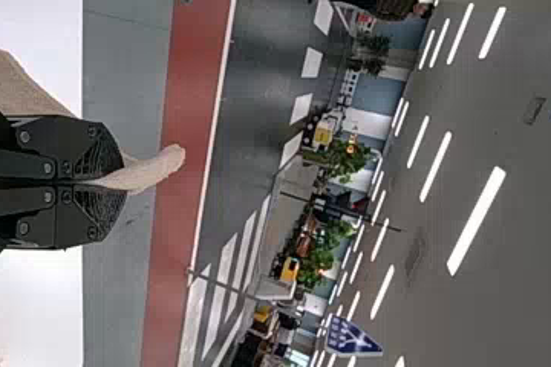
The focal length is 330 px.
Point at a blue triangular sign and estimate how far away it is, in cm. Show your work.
Pixel: (349, 343)
Edge pixels: (328, 333), (382, 350)
Size in the image = sqrt((382 - 328)**2 + (350 - 333)**2) = 57 px
Actual size ~ 48.2 cm
Distance = focal length * actual size / size in the image = 330 * 48.2 / 57 = 279.1 cm
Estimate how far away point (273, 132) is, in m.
5.482
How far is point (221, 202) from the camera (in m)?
4.062
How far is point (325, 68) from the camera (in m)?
8.589
